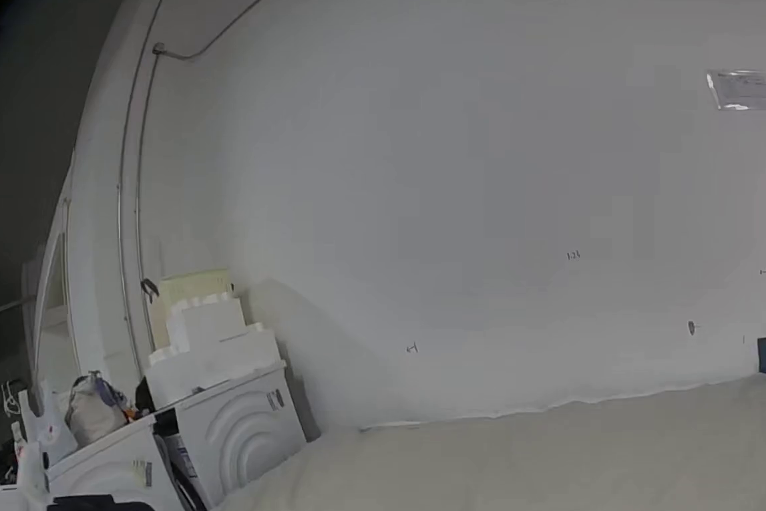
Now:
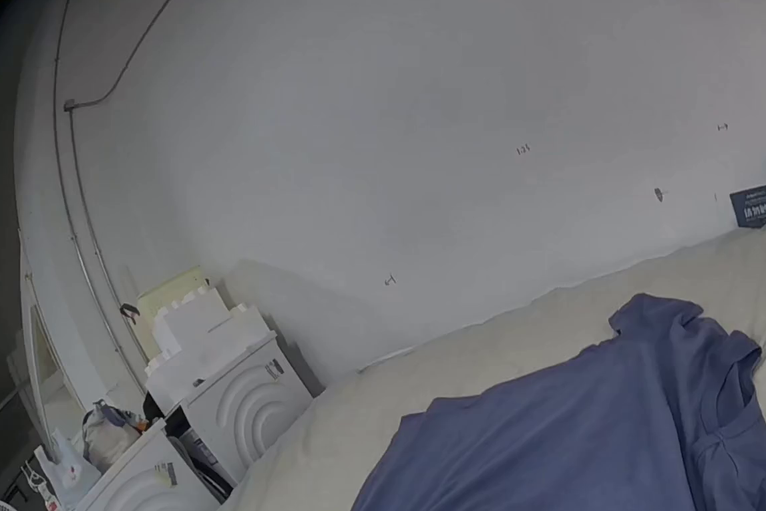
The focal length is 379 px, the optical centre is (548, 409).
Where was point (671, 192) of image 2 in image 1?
[703, 328]
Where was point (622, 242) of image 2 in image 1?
[647, 367]
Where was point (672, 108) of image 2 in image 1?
[721, 245]
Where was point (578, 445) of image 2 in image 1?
out of view
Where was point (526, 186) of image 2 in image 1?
[567, 292]
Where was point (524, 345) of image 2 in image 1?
[539, 461]
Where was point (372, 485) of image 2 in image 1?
out of view
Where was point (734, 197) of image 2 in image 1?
[761, 342]
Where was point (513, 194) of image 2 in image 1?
[553, 297]
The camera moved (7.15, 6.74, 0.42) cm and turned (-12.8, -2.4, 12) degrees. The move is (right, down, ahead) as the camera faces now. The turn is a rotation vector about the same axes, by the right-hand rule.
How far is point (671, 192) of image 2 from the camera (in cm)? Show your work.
Same point in image 1: (703, 328)
Lens distortion: too large to triangulate
Estimated depth: about 101.4 cm
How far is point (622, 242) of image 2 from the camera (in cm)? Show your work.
Same point in image 1: (647, 367)
Lens distortion: too large to triangulate
Estimated depth: about 112.3 cm
